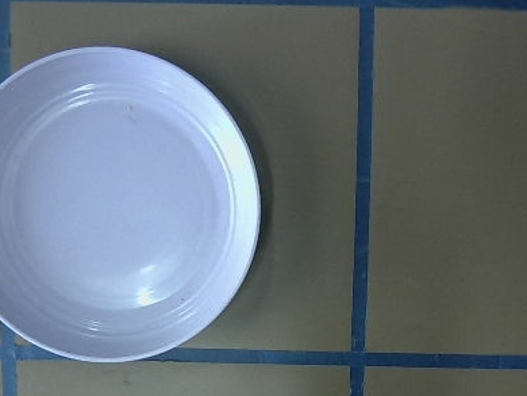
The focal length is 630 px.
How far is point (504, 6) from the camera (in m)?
0.412
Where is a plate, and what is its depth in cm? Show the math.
Position in the image: (103, 203)
Endpoints: (104, 47), (104, 361)
Span in the image = 361 - 47 = 314 px
Real span: about 19.9 cm
Distance = focal length * real span / span in the image = 630 * 19.9 / 314 = 39.9 cm
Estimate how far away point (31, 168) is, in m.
0.415
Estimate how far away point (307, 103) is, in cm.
41.7
